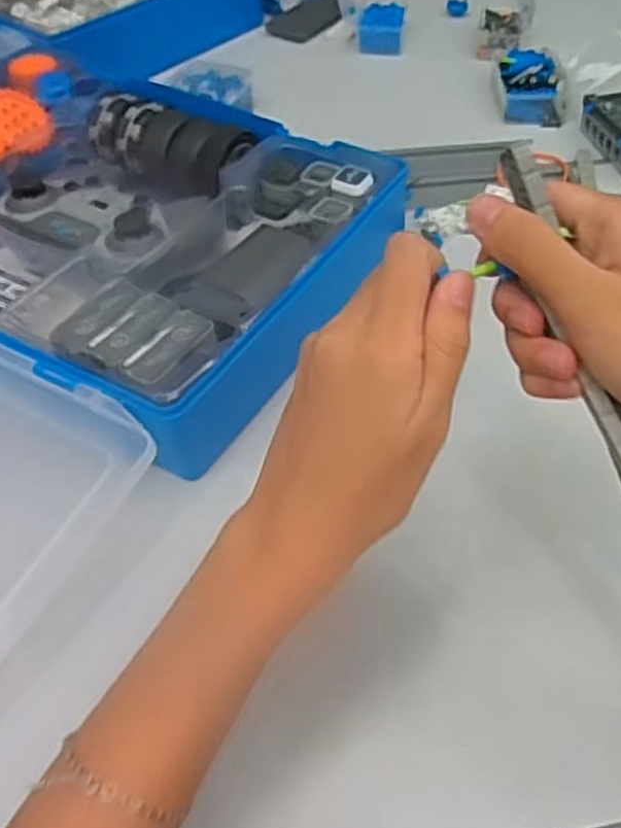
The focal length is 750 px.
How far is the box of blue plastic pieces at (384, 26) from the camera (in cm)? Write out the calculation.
Endpoints: (381, 2), (381, 55)
Actual size ≈ 5.6 cm
Size in pixels = 55 − 2 = 53 px
Distance = focal length × actual size / size in pixels = 750 × 5.6 / 53 = 79.2 cm
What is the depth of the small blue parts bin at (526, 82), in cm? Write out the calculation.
Endpoints: (530, 47), (530, 126)
Actual size ≈ 7.5 cm
Size in pixels = 126 − 47 = 79 px
Distance = focal length × actual size / size in pixels = 750 × 7.5 / 79 = 71.2 cm
